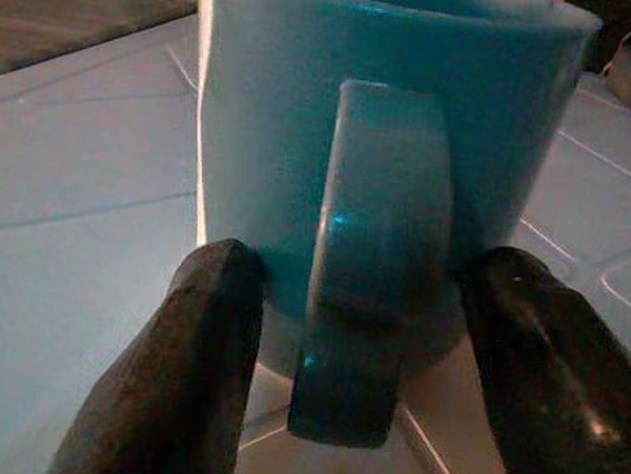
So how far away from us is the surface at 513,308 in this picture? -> Looks like 7.5 centimeters.
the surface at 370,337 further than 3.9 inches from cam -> No.
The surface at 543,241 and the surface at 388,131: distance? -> I get 14.1 centimeters.
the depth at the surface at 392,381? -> I'd estimate 7.3 centimeters.
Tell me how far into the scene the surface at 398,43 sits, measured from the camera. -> About 7.2 centimeters.
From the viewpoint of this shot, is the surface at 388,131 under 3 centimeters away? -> No.
